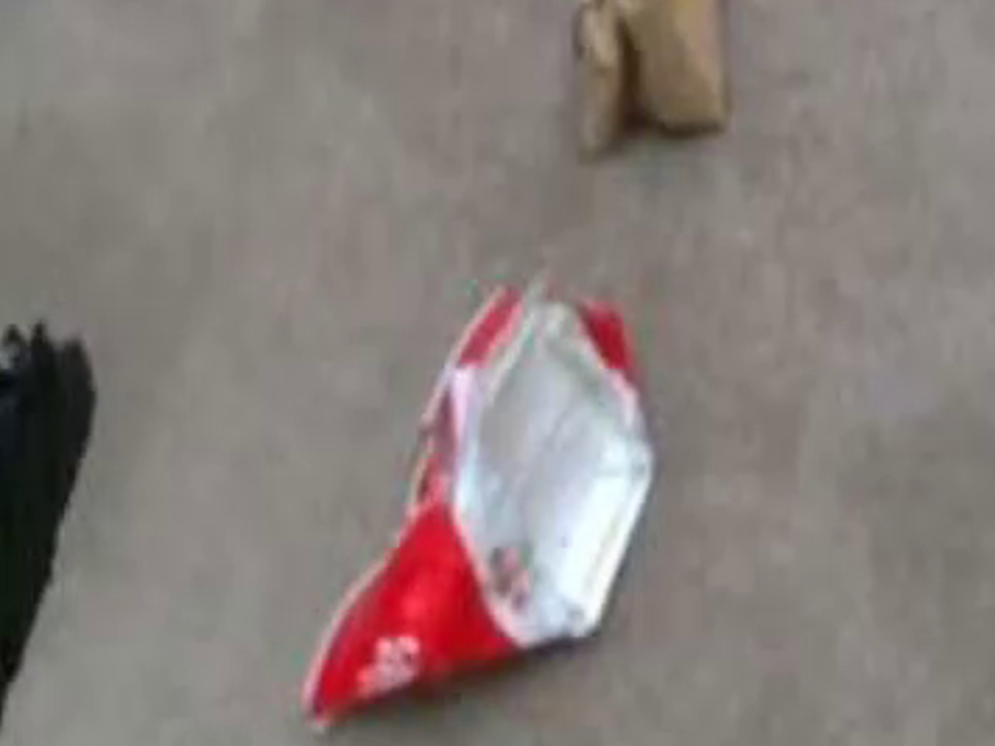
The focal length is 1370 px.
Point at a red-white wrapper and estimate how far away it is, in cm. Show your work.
Pixel: (538, 465)
Edges: (440, 676), (605, 306)
Size in pixels = √((605 - 440)² + (676 - 306)²) = 405 px
Real size ≈ 14.2 cm
Depth = focal length × real size / size in pixels = 1370 × 14.2 / 405 = 48.0 cm
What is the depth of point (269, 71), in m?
0.73
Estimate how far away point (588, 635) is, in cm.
49.3
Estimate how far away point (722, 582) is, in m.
0.49
